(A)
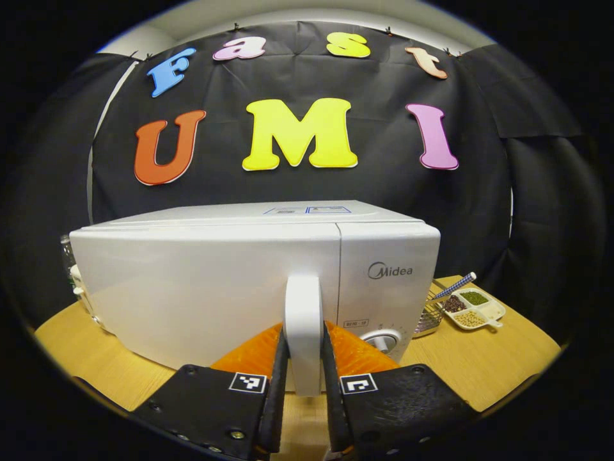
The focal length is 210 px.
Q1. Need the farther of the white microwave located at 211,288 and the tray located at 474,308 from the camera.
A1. The tray.

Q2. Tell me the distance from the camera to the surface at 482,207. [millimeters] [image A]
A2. About 546 mm.

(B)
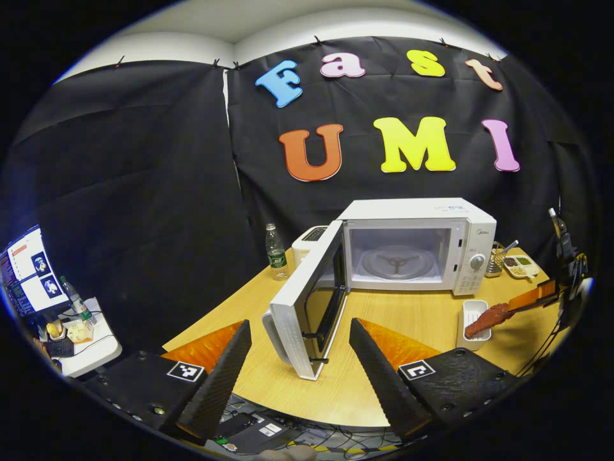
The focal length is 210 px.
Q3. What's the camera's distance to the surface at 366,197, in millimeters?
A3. About 856 mm.

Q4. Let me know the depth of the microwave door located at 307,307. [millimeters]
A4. About 244 mm.

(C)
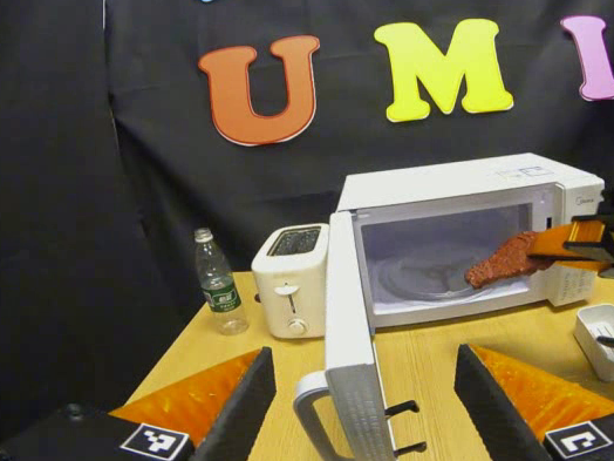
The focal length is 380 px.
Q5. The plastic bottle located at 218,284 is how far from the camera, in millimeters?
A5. About 597 mm.

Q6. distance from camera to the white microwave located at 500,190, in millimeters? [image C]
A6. About 464 mm.

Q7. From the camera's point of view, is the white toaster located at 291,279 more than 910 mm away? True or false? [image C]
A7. False.

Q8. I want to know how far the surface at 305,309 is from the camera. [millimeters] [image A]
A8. About 104 mm.

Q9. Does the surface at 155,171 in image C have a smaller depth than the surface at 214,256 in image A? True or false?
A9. False.

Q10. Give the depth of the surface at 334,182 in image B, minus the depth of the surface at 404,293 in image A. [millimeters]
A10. 750 mm.

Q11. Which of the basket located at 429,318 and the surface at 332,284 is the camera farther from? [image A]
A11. The basket located at 429,318.

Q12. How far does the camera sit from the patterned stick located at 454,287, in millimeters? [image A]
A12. About 231 mm.

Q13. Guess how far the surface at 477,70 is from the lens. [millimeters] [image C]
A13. About 788 mm.

